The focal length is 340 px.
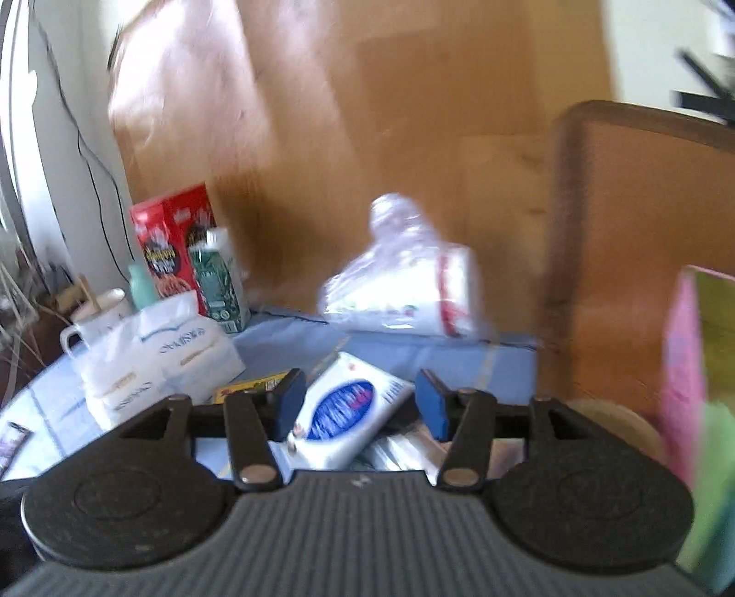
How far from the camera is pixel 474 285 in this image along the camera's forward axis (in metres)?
0.293

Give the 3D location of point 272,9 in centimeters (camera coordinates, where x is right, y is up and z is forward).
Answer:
(-10.6, 35.1, 30.4)

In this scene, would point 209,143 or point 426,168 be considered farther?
point 209,143

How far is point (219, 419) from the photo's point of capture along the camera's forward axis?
81 millimetres

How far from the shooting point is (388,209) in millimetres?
320

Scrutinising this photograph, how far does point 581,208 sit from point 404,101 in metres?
0.212

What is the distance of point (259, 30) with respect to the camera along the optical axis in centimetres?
32.4

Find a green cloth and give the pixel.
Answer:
[710, 482]

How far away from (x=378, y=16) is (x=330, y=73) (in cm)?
8.9

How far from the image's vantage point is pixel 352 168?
38.6 cm

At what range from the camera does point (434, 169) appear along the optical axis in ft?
1.149

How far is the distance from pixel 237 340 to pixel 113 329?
155 mm

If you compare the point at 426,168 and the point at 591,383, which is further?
the point at 426,168

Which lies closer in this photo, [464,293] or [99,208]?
[464,293]

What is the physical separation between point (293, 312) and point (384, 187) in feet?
0.621

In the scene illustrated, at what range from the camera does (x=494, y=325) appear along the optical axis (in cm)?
32.6

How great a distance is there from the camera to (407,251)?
0.322 m

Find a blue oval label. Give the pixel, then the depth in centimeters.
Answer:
(348, 408), 23.3 centimeters

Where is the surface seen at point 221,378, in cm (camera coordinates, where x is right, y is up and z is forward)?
(-13.1, -8.0, 30.4)

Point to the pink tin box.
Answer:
[680,376]
